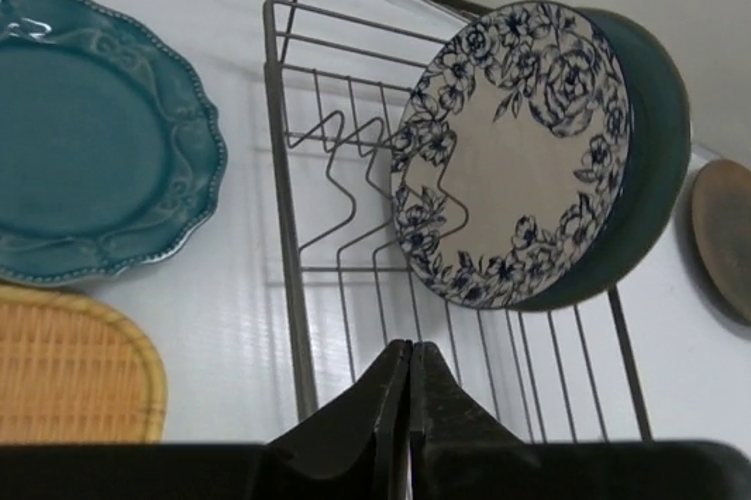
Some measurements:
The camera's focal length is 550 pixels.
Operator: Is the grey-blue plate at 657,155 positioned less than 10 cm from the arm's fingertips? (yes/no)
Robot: no
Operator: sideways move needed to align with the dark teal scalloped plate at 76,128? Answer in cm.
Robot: Close to 22.7 cm left.
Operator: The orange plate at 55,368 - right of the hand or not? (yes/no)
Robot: no
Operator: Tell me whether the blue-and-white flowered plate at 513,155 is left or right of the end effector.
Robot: The answer is right.
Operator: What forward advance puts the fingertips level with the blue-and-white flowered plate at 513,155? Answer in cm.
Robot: Roughly 23.7 cm.
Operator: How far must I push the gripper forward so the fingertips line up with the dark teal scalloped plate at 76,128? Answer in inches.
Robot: Still 8.9 in.
